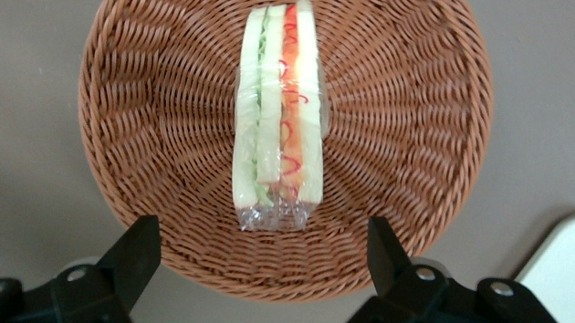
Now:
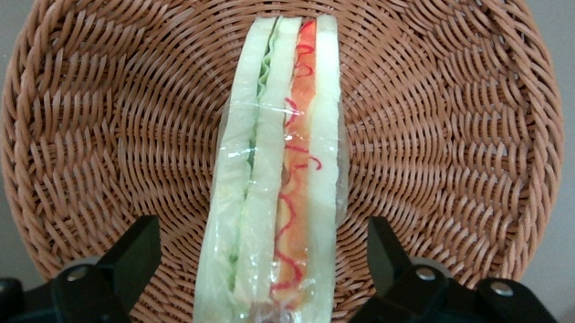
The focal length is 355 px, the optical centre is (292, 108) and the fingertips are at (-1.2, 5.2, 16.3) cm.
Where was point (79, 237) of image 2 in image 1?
[140, 190]
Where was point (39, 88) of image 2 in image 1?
[102, 79]
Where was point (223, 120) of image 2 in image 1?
[236, 82]
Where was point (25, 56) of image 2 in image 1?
[92, 55]
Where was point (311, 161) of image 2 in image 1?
[300, 98]
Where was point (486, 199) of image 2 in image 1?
[445, 125]
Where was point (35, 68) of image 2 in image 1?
[100, 64]
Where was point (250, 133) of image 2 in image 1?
[256, 84]
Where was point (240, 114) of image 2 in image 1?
[248, 74]
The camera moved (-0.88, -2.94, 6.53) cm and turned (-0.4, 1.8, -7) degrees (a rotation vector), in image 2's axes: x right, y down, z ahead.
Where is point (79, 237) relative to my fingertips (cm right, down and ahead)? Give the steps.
Same point in image 1: (140, 190)
Lens distortion: small
Without the rotation = (140, 190) rotated by (0.4, -1.8, 7) degrees = (118, 169)
Shift in y = 169 − 237 = -68 px
Pixels from centre = 169 − 108 = 61 px
Depth = (focal length × move down − pixels from centre × move ahead) / shift = (355 × (-2.94) − 61 × 6.53) / (-68) = (-1043.7 − 398.33) / (-68) = -1442.03 / (-68) = 21.2 cm
Right of the camera = (x − centre x) × depth / focal length = (79 − 292) × 21.2 / 355 = -12.7 cm
Down from the camera = (y − centre y) × depth / focal length = (237 − 108) × 21.2 / 355 = 7.7 cm
From the fingertips = (right, down, depth) − fingertips = (-12.7, 7.7, 21.2) − (-1.2, 5.2, 16.3) = (-11.5, 2.5, 4.9) cm
Between the fingers? no
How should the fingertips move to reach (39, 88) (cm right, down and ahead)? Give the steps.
Same point in image 1: (102, 79)
Lens distortion: small
Without the rotation = (102, 79) rotated by (0.4, -1.8, 7) degrees = (92, 52)
Shift in x = 92 − 39 = 53 px
Pixels from centre = 92 − 292 = -200 px
Depth = (focal length × move right − pixels from centre × move ahead) / shift = (355 × (-0.88) − (-200) × 6.53) / 53 = (-312.4 − (-1306)) / 53 = 993.6 / 53 = 18.7 cm
Right of the camera = (x − centre x) × depth / focal length = (39 − 292) × 18.7 / 355 = -13.3 cm
Down from the camera = (y − centre y) × depth / focal length = (88 − 108) × 18.7 / 355 = -1.1 cm
From the fingertips = (right, down, depth) − fingertips = (-13.3, -1.1, 18.7) − (-1.2, 5.2, 16.3) = (-12.1, -6.3, 2.4) cm
Between the fingers? no
